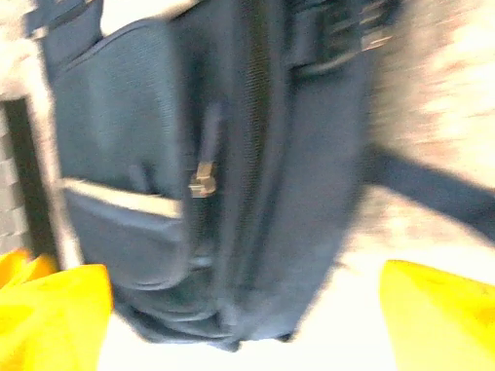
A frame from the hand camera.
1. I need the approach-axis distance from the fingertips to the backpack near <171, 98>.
5.6 inches
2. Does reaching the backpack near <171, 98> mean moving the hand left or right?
left
